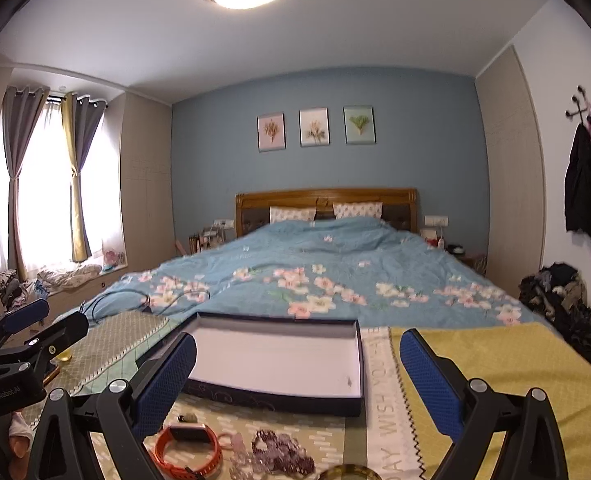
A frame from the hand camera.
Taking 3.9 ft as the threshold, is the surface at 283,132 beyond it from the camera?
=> Yes.
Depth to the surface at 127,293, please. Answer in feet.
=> 2.8 ft.
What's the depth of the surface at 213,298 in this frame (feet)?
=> 2.4 ft.
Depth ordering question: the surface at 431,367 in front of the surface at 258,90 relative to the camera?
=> Yes.
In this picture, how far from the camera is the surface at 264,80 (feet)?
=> 7.9 ft.
